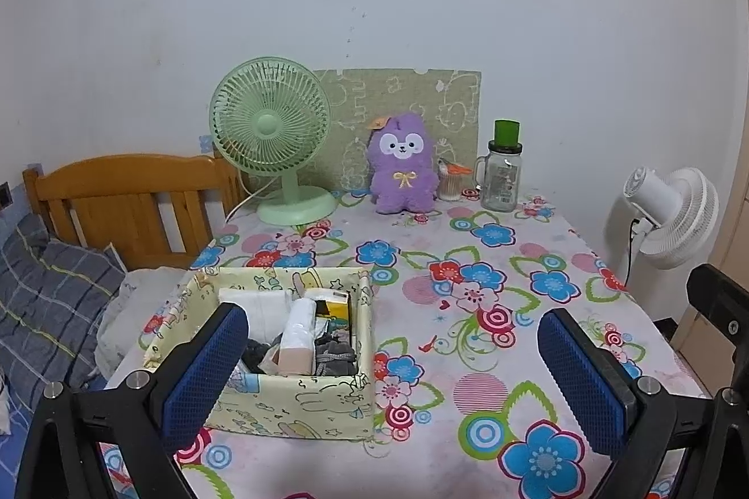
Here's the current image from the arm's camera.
Q1. If a robot misplaced the purple plush toy near (404, 181) onto the green desk fan near (271, 107)'s location, which direction in the image fixes it, right or left?
A1. Right

Q2. To push the wooden headboard near (110, 192) out of the shot without it ever being centred, should the camera turn left or right?
A2. Right

Q3. If the camera swivels sideways, in which direction, right or left, is the wooden headboard near (110, 192) lost before it is ever centred?
A3. Right

